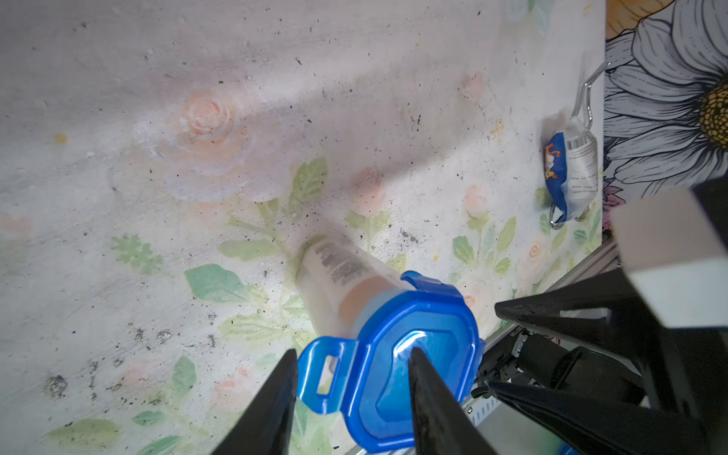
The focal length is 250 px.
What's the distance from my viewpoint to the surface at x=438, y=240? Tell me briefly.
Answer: I'd estimate 0.321 metres.
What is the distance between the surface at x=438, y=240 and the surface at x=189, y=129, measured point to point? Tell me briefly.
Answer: ~0.278 metres
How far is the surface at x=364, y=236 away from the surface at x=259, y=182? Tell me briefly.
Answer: Approximately 0.117 metres.
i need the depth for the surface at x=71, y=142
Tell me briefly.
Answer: Somewhere near 0.170 metres.
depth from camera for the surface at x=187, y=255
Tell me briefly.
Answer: Approximately 0.209 metres.
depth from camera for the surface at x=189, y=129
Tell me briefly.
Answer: Its depth is about 0.196 metres.
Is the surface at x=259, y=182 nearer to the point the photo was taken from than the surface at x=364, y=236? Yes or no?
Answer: yes
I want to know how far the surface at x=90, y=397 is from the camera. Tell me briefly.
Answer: 0.198 metres, roughly.
